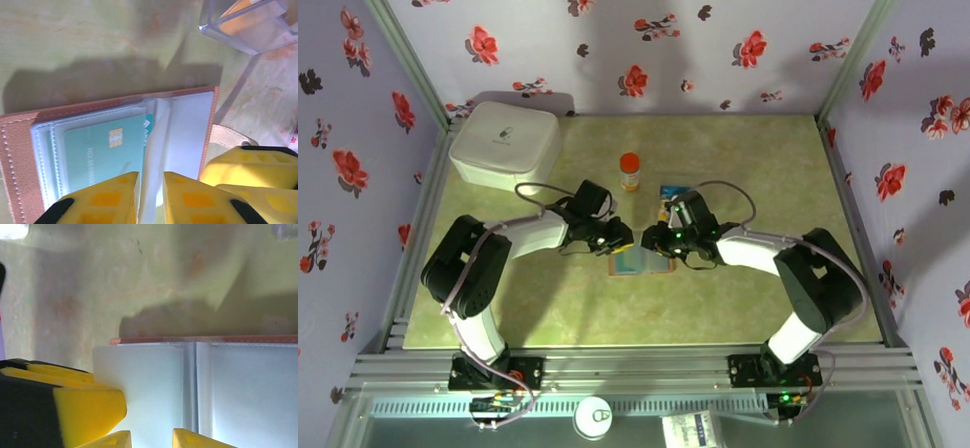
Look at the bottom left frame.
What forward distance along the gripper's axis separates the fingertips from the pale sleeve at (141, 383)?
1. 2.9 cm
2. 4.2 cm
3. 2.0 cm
2.
